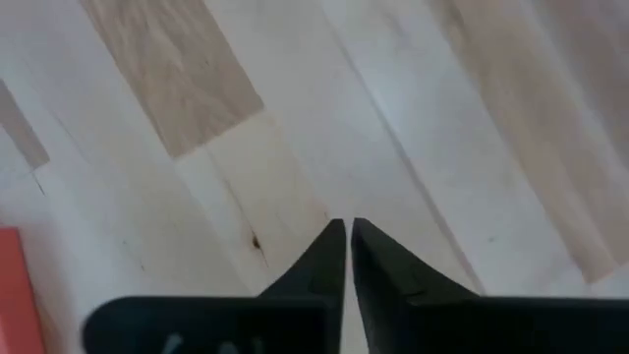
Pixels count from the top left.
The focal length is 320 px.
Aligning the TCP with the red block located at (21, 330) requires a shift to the left.
